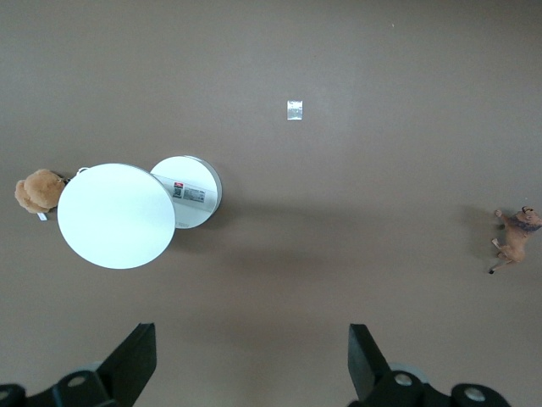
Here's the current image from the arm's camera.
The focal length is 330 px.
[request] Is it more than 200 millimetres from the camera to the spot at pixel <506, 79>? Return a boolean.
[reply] true
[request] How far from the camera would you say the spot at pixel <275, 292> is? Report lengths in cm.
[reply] 58.8
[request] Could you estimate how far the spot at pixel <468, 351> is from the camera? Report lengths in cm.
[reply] 59.8
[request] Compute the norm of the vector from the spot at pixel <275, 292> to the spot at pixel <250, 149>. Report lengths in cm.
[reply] 25.4
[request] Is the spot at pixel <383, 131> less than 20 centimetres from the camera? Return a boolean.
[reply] false
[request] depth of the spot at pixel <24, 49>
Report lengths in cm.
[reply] 52.3
